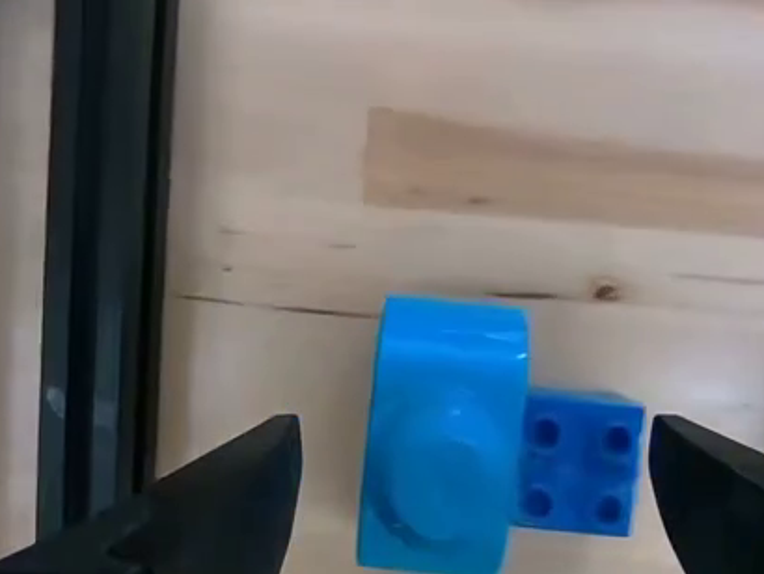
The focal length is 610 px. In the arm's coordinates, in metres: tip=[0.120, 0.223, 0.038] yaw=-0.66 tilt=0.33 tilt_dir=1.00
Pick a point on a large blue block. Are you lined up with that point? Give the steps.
Large blue block: at (446, 463)
Spot straight below the gripper: (480, 439)
Error right in the image ≈ -0.007 m
Error up in the image ≈ -0.004 m
Image right, in the arm's axes = (cos(yaw), sin(yaw)) = (cos(-0.66), sin(-0.66)) = (0.790, -0.613)
Image up, in the arm's axes = (-sin(yaw), cos(yaw)) = (0.613, 0.790)
Move = error right · image right + error up · image up = -0.007 · (0.790, -0.613) + (-0.004) · (0.613, 0.790) = (-0.008, 0.001) m
Goal = tip + move = (0.120, 0.223) + (-0.008, 0.001) = (0.112, 0.224) m
Distance to move = √((-0.008)² + 0.001²) = 0.008 m
Lined up (within 0.02 m)? 0.008 < 0.02, so yes
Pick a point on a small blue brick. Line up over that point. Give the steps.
Small blue brick: at (584, 463)
Spot straight below the gripper: (480, 439)
Error right in the image ≈ 0.026 m
Error up in the image ≈ -0.010 m
Image right, in the arm's axes = (cos(yaw), sin(yaw)) = (cos(-0.66), sin(-0.66)) = (0.790, -0.613)
Image up, in the arm's axes = (-sin(yaw), cos(yaw)) = (0.613, 0.790)
Move = error right · image right + error up · image up = 0.026 · (0.790, -0.613) + (-0.010) · (0.613, 0.790) = (0.014, -0.024) m
Goal = tip + move = (0.120, 0.223) + (0.014, -0.024) = (0.134, 0.199) m
Distance to move = √(0.014² + (-0.024)²) = 0.028 m
Lined up before the move (within 0.02 m)? 0.028 ≥ 0.02, so no
